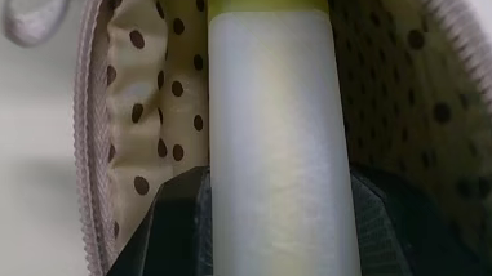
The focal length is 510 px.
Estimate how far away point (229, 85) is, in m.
0.089
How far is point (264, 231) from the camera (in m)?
0.079
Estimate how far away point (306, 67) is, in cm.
8.7
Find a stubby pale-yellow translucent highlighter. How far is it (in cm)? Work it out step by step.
Location: (275, 168)
Edge pixels: (211, 175), (349, 172)
Span in the image = sqrt((349 - 211)**2 + (175 - 172)**2) = 138 px
Physical span ~ 2.3 cm
Depth = focal length * physical span / span in the image = 510 * 2.3 / 138 = 8.5 cm
